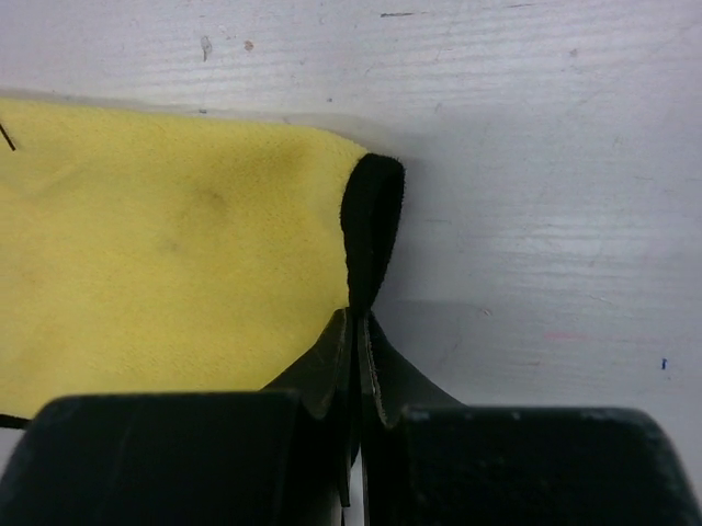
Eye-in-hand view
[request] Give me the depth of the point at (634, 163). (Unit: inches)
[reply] 5 inches
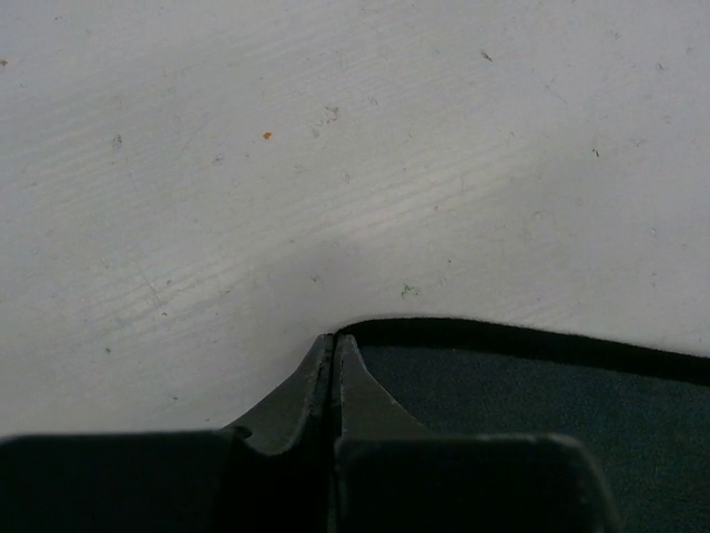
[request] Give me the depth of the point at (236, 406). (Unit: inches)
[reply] 6 inches
